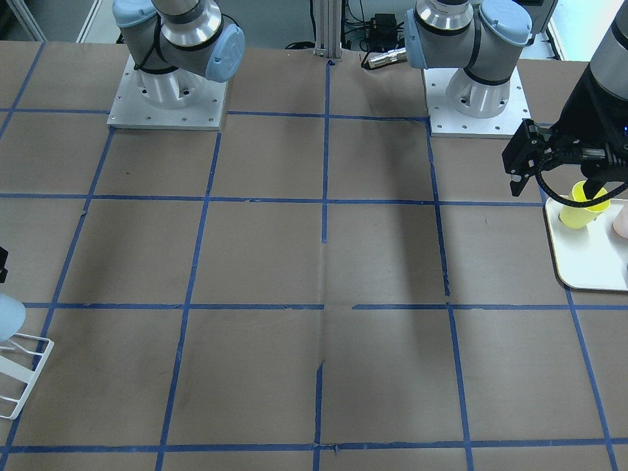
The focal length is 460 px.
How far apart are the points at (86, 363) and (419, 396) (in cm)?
57.4
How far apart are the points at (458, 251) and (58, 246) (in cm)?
79.0
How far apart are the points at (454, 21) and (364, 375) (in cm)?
69.1
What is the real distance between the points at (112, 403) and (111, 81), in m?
0.776
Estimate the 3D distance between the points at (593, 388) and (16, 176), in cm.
121.5
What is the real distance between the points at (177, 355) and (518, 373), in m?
0.601
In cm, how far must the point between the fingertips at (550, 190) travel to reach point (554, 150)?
8.7
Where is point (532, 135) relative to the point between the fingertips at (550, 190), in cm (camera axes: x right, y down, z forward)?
-5.9, -4.6, -9.6
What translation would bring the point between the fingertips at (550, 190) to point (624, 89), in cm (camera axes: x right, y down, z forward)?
-0.8, -6.9, -17.0
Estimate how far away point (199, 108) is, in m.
1.069
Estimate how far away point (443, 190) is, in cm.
99.7
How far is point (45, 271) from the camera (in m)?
0.862
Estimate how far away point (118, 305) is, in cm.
83.7
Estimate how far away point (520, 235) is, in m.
0.951
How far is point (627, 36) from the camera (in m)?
0.366
